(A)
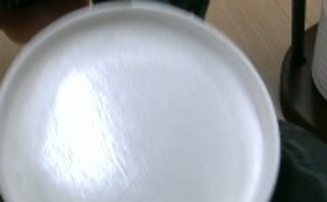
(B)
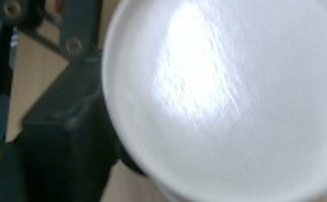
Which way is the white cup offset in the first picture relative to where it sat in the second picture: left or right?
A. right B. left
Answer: B. left
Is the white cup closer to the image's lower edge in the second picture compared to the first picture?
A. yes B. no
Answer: B. no
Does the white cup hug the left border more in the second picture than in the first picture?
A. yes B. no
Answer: B. no
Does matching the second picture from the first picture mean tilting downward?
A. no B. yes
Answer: B. yes
